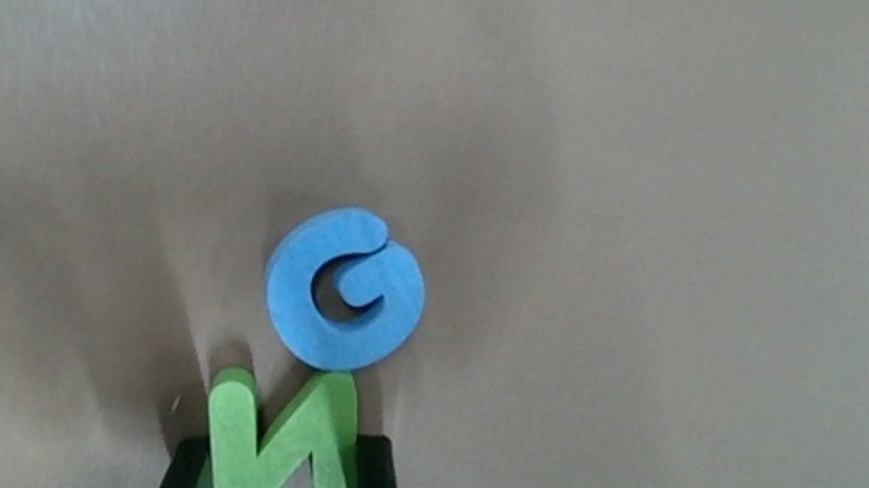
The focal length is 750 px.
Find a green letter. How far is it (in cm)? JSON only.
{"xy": [316, 429], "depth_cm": 14.8}
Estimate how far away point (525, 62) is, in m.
0.15
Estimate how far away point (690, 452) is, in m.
0.17
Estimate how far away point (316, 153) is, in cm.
15.0
